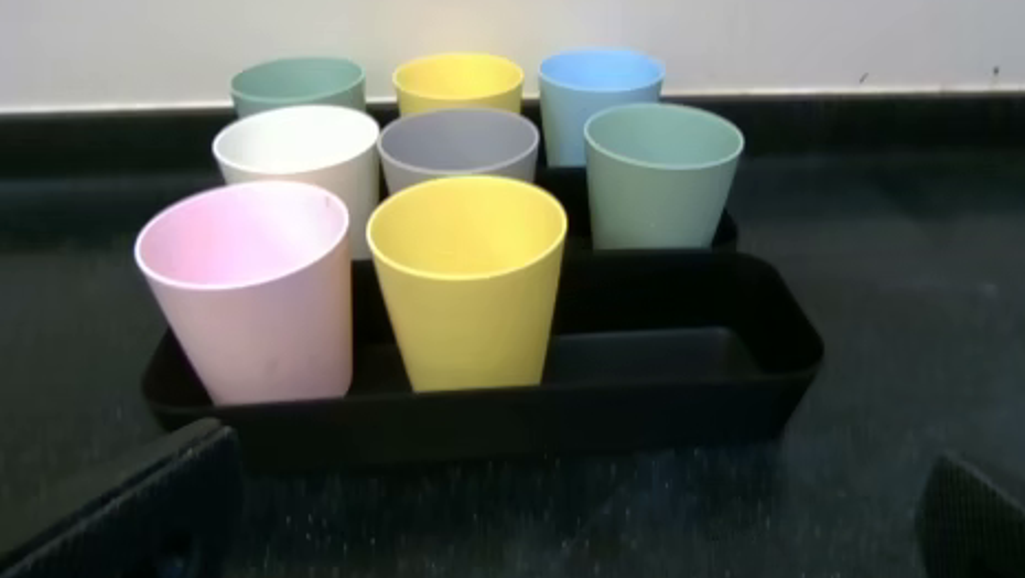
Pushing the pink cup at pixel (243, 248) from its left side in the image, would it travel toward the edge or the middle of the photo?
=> The middle
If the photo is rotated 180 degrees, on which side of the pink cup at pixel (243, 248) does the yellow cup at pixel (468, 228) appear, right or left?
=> Left
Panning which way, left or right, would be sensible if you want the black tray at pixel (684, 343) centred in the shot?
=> Right
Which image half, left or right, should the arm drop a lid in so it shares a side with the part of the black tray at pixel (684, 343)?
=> Right
